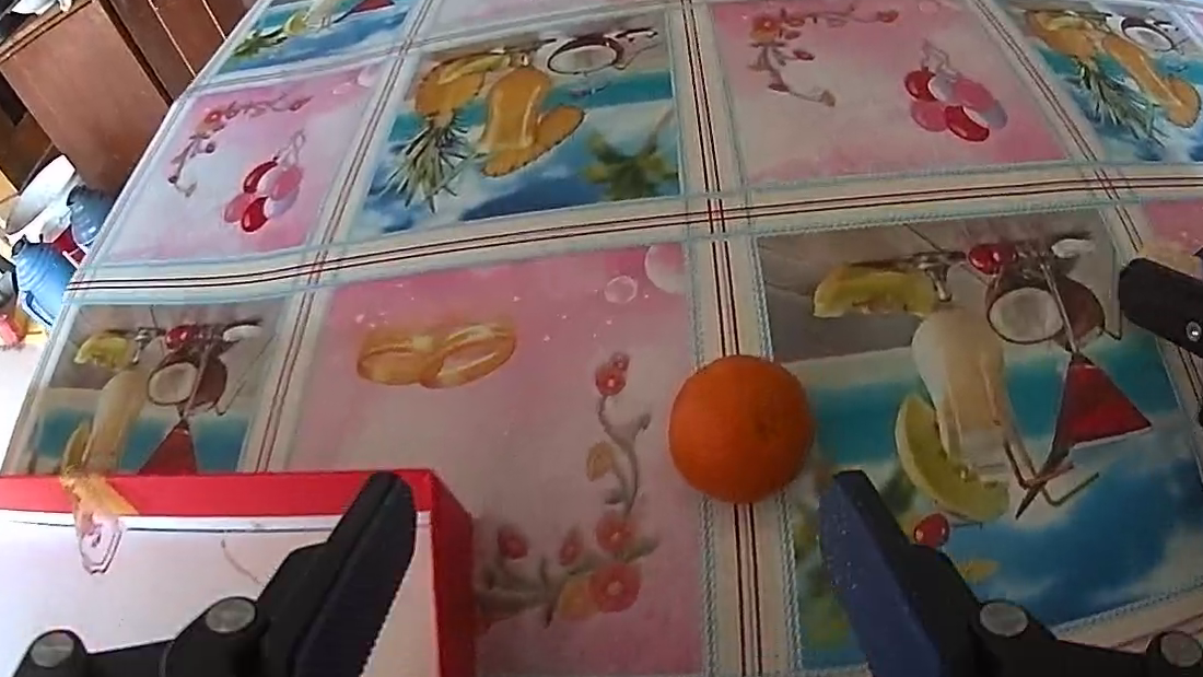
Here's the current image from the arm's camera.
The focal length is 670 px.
- Given that the red box @ (183,574) won't move, must the orange @ (739,429) go left or right to reach it? Format: JSON
- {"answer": "left"}
- Quick check: is the orange @ (739,429) narrow enough for fingers that open to 82 mm? Format: JSON
- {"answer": true}
- Image-space vertical direction of the red box @ (183,574) relative to the orange @ (739,429): up or down? Format: JSON
- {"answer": "down"}
